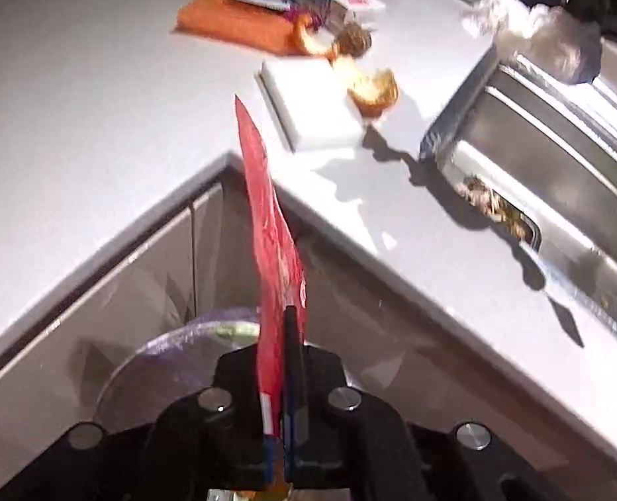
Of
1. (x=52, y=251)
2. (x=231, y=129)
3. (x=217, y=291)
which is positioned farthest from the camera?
(x=217, y=291)

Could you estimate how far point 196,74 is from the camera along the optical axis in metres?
0.33

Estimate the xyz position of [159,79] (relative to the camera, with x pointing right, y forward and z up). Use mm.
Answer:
(-130, 318, 150)

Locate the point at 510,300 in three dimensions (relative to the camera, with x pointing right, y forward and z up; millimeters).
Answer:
(153, 280, -39)

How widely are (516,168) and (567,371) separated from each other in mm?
479

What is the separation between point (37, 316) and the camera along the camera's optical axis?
208mm

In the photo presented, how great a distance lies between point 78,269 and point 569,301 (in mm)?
372

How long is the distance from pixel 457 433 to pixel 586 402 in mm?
273

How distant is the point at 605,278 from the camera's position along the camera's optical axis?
59.2 cm

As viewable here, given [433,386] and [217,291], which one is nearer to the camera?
[433,386]

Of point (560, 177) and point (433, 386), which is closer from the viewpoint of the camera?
point (433, 386)

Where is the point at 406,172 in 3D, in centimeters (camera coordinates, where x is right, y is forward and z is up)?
(8.1, 32.2, 6.3)

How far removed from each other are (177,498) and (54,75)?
0.38m

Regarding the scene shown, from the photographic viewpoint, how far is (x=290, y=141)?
305 mm

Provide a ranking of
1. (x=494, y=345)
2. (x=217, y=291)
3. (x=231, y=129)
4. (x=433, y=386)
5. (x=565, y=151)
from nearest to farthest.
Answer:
(x=494, y=345)
(x=231, y=129)
(x=433, y=386)
(x=217, y=291)
(x=565, y=151)

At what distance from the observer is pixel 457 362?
0.30 meters

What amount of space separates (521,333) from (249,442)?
10.09 inches

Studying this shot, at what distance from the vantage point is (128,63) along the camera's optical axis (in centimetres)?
32.2

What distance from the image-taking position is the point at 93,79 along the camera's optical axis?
0.30 metres

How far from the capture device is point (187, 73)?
1.081 ft

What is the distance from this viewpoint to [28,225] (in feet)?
0.73

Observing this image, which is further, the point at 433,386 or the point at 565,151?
the point at 565,151

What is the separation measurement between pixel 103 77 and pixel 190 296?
260 mm
